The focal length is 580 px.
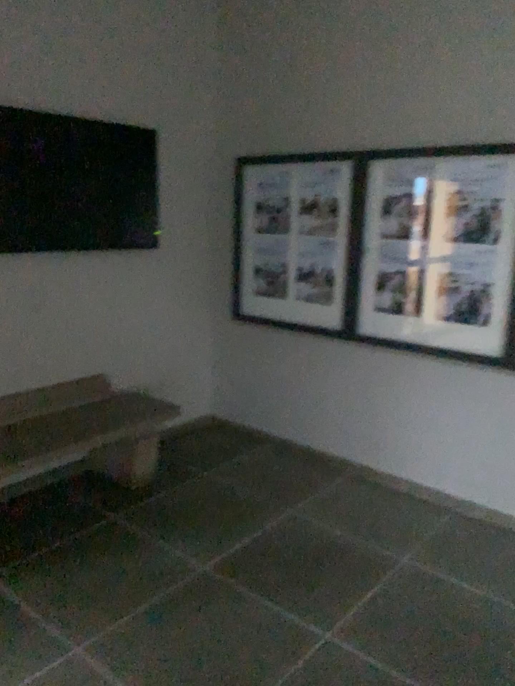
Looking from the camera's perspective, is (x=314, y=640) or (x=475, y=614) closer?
(x=314, y=640)

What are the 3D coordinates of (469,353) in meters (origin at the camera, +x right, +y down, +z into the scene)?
(1.16, 0.10, 3.16)

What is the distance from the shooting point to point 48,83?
3082mm

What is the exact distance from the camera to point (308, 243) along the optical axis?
377 cm

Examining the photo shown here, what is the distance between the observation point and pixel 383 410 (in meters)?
3.58

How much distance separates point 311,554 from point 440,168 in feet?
6.98

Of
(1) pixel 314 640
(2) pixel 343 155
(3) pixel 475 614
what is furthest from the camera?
(2) pixel 343 155

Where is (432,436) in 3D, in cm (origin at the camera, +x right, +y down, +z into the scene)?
(103, 60, 339)

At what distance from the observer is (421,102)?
314cm

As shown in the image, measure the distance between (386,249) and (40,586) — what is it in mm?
2510

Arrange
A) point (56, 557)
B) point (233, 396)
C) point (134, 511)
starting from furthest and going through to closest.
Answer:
point (233, 396) → point (134, 511) → point (56, 557)

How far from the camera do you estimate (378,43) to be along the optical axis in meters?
3.25

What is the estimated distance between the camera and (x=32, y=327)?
3238 mm

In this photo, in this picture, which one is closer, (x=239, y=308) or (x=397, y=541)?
(x=397, y=541)

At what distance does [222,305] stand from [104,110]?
1.61 metres

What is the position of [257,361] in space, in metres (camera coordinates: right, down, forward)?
(0.01, 0.19, 4.20)

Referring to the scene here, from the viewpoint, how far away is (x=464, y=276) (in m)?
3.12

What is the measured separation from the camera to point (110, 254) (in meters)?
3.56

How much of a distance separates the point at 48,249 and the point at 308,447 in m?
2.13

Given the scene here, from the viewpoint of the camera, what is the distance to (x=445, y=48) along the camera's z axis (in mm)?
3014

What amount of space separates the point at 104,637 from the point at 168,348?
7.01 feet

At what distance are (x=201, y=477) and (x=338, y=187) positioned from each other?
6.50 feet
